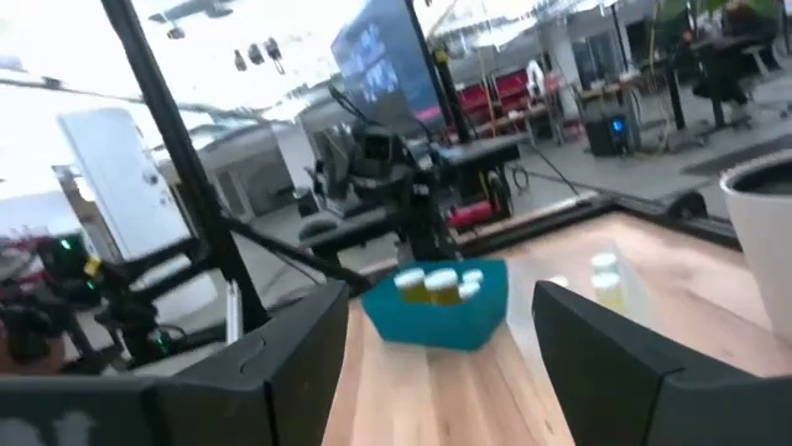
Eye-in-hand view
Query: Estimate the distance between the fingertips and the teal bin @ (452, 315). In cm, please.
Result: 37.3 cm
